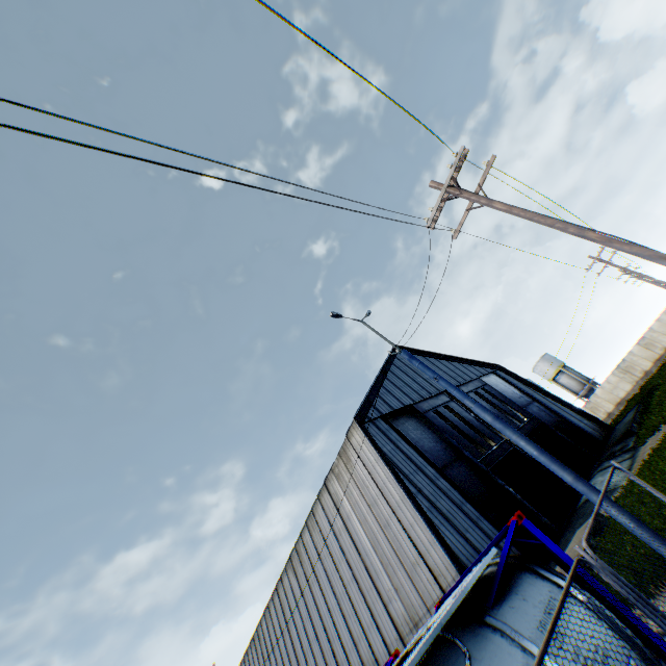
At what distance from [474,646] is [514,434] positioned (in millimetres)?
5341

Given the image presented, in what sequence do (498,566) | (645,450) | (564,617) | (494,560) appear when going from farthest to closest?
(645,450)
(494,560)
(498,566)
(564,617)

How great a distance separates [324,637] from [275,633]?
877 centimetres

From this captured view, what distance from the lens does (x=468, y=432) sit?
75.4 feet

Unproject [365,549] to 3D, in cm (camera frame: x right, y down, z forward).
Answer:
(182, 1202, 1845)

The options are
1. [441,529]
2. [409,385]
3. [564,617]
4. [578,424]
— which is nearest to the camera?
[564,617]

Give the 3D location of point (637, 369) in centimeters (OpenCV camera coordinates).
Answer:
(4045, 491, 4425)

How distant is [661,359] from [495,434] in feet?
117

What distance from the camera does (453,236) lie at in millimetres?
10023

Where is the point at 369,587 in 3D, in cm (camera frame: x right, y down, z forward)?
(200, 1377, 1802)

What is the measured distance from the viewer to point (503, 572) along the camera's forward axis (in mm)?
4852

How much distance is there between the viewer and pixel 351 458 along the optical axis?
20.0 metres

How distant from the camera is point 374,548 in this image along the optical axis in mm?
17891

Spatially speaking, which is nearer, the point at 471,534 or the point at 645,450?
the point at 471,534

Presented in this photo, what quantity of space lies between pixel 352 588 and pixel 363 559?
93.8 inches

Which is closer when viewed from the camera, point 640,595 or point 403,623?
point 640,595

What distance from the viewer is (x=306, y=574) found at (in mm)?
23719

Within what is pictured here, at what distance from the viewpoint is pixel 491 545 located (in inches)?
230

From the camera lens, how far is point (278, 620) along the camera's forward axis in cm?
2694

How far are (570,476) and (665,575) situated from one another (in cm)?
343

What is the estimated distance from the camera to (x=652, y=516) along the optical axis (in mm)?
9570

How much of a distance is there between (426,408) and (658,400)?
1831 cm

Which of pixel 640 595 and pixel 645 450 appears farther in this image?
pixel 645 450
